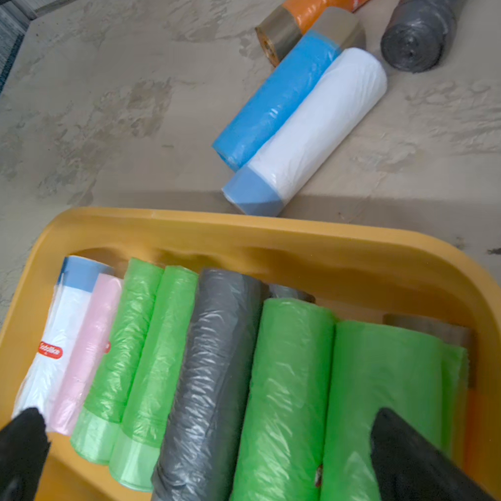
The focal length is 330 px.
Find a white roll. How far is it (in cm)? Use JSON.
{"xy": [349, 89], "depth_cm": 25.6}
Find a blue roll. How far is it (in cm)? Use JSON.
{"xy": [287, 87], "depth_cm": 28.2}
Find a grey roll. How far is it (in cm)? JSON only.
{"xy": [194, 469], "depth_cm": 17.3}
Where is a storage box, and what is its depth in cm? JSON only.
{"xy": [372, 272], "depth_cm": 21.7}
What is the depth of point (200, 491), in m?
0.170
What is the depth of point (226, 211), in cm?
32.0
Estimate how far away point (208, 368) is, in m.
0.187
